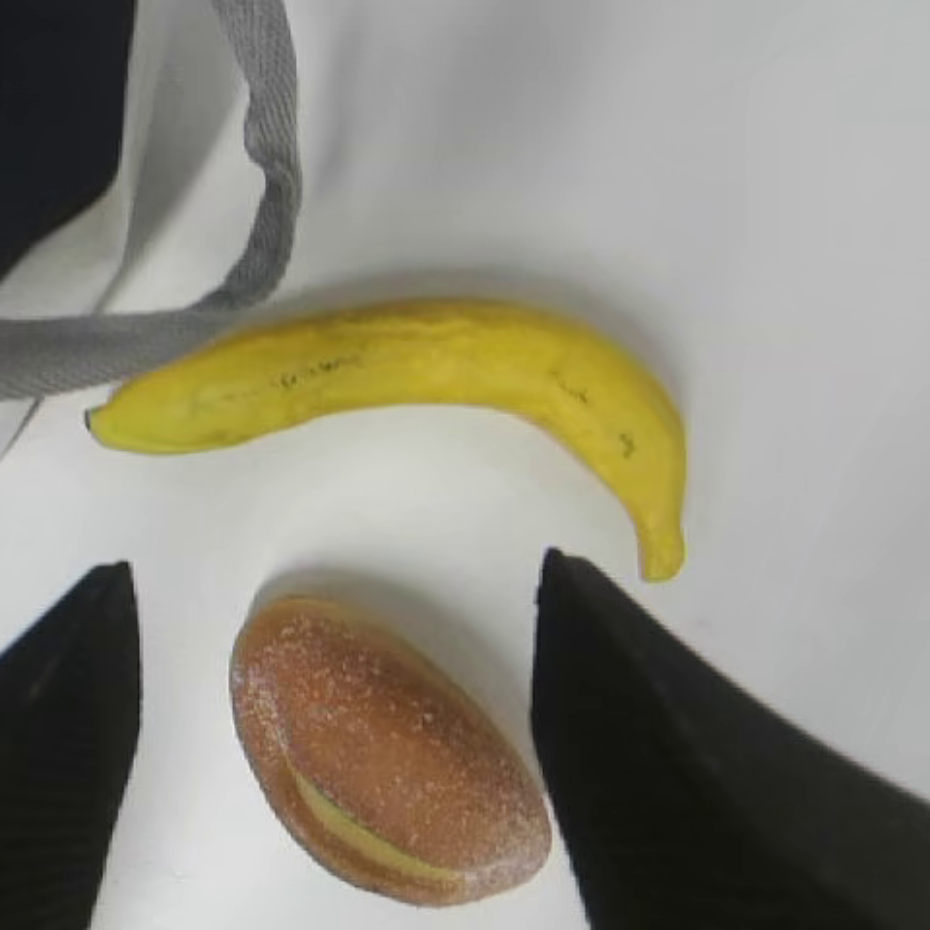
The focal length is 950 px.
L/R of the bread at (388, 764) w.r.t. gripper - Right
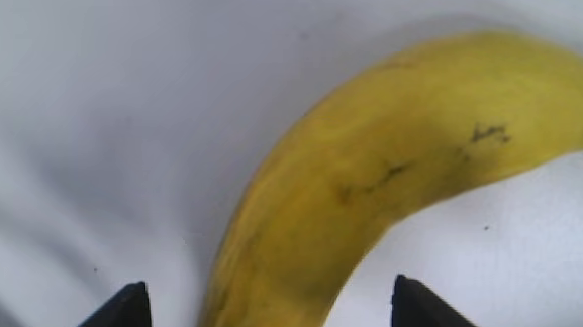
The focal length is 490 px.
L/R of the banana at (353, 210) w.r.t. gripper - Right
